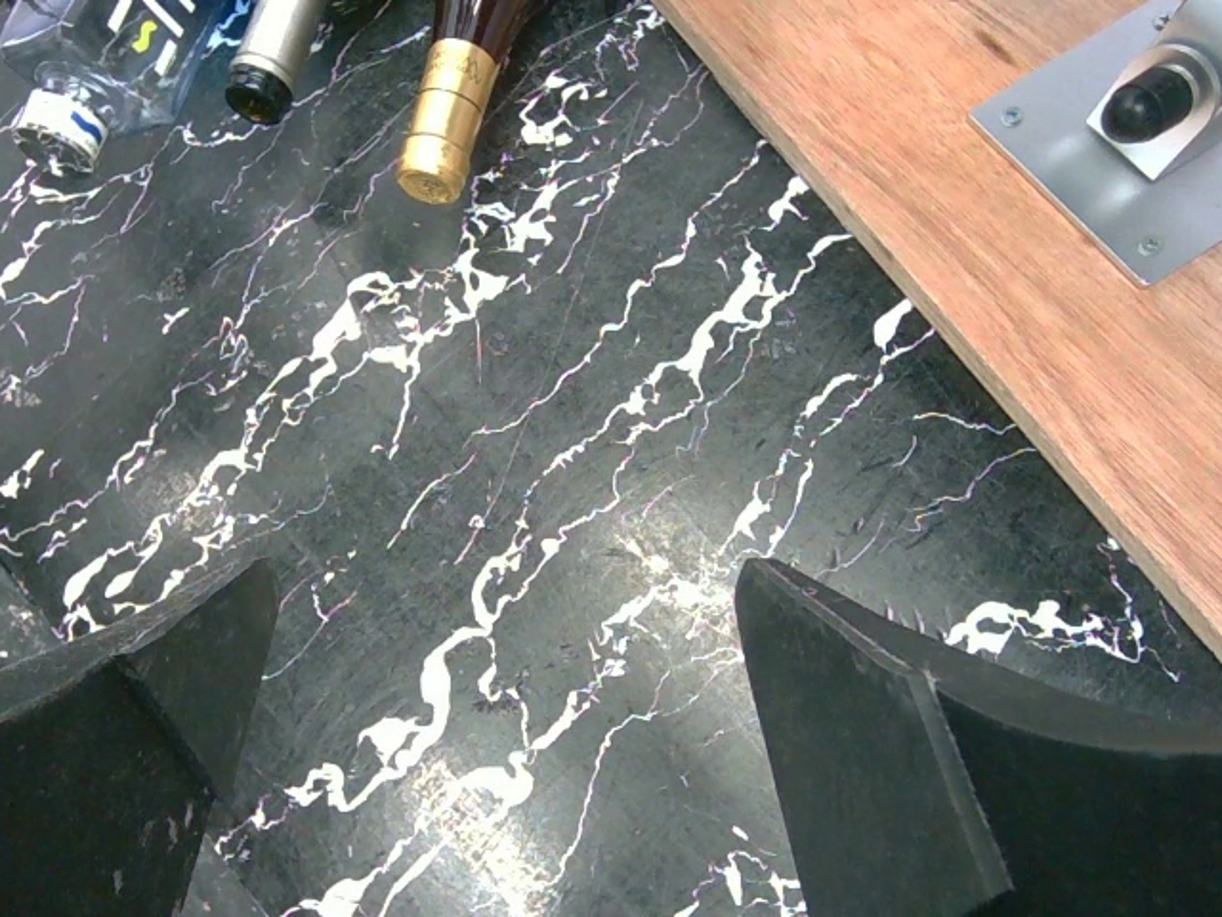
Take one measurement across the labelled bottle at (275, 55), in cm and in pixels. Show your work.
Real size ~ 2.7 cm
Edge pixels: (240, 43), (301, 65)
Size in pixels = sqrt((301 - 240)**2 + (65 - 43)**2) = 65 px
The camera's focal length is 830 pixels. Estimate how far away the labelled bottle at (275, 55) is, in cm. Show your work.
Depth = focal length * real size / size in pixels = 830 * 2.7 / 65 = 34.5 cm
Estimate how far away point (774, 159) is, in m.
0.37
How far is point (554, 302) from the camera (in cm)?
36.6
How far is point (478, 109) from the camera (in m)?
0.35
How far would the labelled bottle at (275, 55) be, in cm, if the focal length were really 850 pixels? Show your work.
Depth = focal length * real size / size in pixels = 850 * 2.7 / 65 = 35.3 cm
